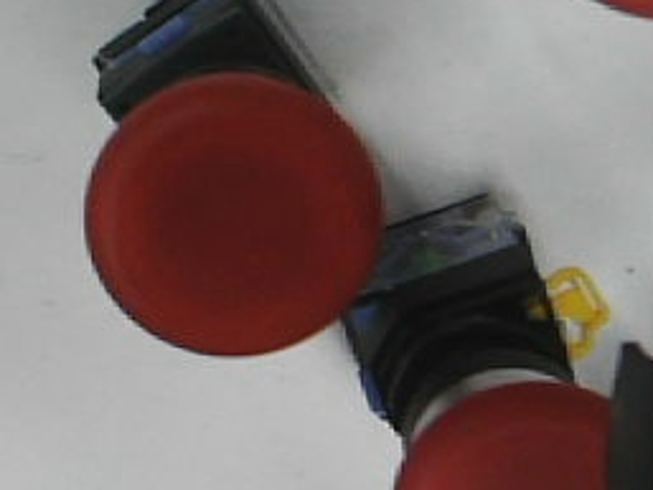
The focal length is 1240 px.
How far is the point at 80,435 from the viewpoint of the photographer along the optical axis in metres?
0.251

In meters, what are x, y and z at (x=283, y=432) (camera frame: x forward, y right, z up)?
(0.256, -0.009, -0.038)

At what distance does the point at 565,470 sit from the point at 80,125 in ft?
0.349

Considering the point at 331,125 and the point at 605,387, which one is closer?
the point at 331,125

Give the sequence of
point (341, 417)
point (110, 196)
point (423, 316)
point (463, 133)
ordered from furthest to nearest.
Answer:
point (341, 417)
point (463, 133)
point (423, 316)
point (110, 196)

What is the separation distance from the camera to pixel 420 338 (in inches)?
8.03

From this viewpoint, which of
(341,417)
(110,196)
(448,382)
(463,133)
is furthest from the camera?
(341,417)

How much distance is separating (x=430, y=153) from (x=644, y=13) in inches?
3.33

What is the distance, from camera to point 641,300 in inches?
9.92

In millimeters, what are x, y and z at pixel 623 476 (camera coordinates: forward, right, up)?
(118, 27, -21)

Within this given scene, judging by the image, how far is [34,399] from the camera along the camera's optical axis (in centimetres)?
24.7

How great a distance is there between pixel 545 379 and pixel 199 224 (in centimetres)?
5.7

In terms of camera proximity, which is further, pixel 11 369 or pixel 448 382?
pixel 11 369

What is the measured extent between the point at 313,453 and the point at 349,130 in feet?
0.378

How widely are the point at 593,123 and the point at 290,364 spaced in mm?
75

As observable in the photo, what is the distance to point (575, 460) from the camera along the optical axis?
177 millimetres

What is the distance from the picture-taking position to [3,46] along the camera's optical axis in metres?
0.219

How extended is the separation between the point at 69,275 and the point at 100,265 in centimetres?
8.0

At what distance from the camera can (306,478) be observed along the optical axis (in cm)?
26.0

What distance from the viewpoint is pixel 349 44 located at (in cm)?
22.6

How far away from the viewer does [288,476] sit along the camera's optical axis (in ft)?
0.852

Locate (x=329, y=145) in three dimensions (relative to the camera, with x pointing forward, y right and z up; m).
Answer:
(0.155, 0.000, 0.012)

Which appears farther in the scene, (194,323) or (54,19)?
(54,19)
